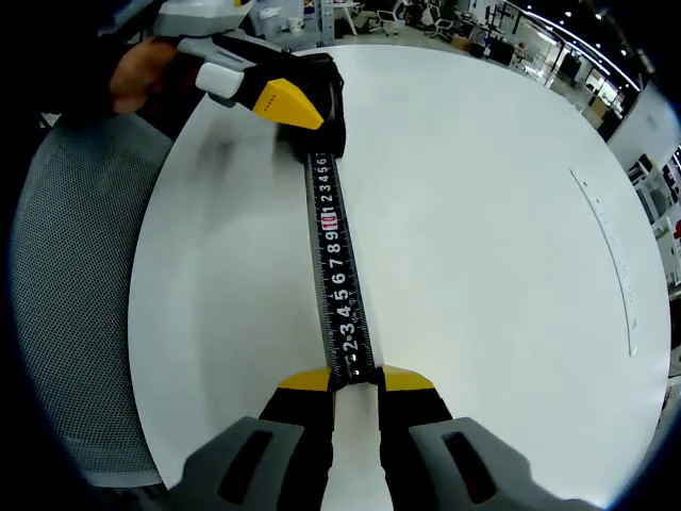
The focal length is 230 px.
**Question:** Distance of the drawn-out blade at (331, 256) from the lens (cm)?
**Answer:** about 13.6 cm

